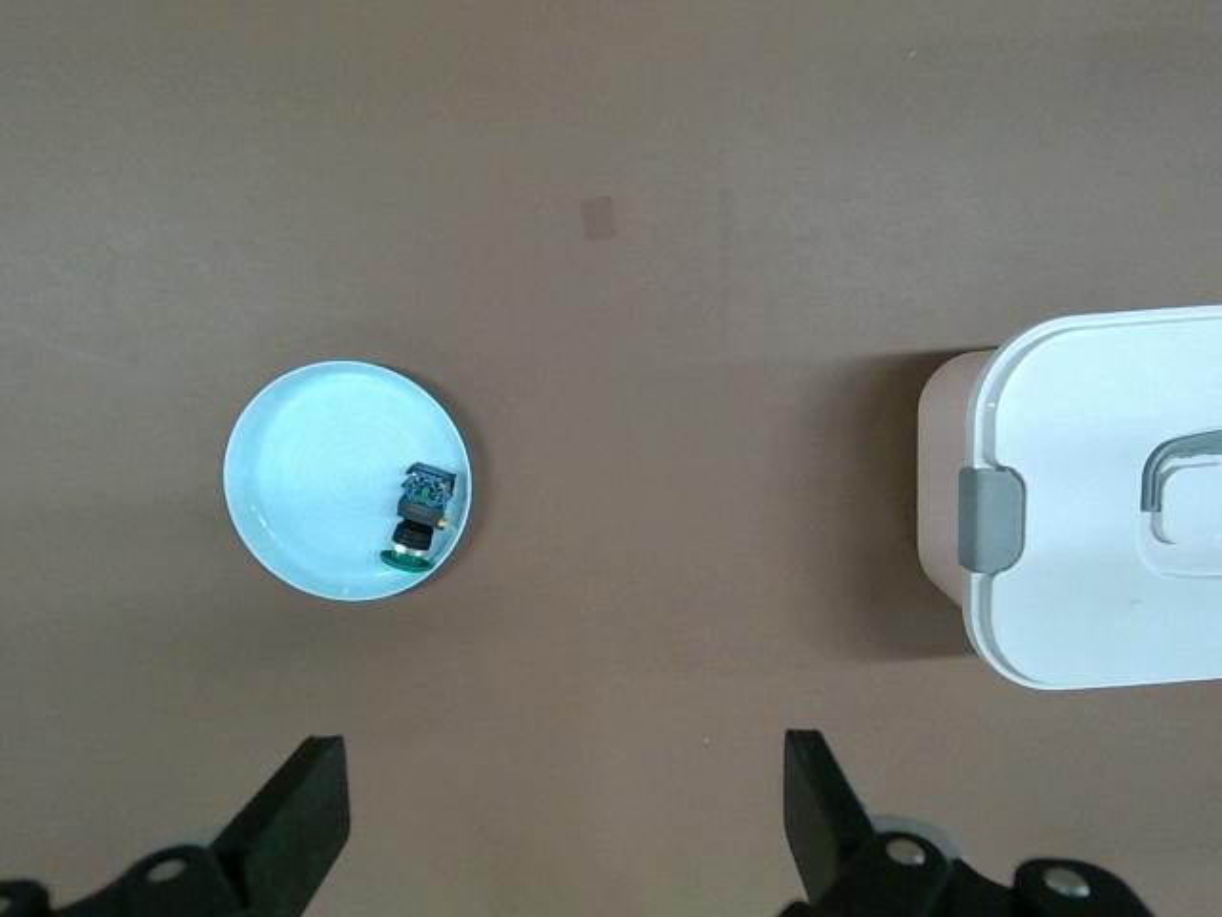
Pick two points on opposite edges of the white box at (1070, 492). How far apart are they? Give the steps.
Actual size: about 23.0 cm
Edges: (1070, 318), (1070, 688)
Size in the image = 688 - 318 = 370 px
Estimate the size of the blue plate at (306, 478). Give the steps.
Actual size: about 18.7 cm
Edges: (224, 481), (472, 481)
Size in the image = 472 - 224 = 248 px
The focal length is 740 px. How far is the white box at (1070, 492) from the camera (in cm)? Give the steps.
Depth = focal length * actual size / size in the image = 740 * 23.0 / 370 = 46.0 cm
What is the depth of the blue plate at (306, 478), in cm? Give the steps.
Depth = focal length * actual size / size in the image = 740 * 18.7 / 248 = 55.8 cm
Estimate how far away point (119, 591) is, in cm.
58.2
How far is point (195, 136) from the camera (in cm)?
53.3
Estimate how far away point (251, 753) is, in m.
0.608
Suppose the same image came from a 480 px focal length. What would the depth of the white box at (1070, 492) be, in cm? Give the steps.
Depth = focal length * actual size / size in the image = 480 * 23.0 / 370 = 29.8 cm
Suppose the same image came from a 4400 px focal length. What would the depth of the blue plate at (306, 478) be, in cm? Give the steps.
Depth = focal length * actual size / size in the image = 4400 * 18.7 / 248 = 331.8 cm
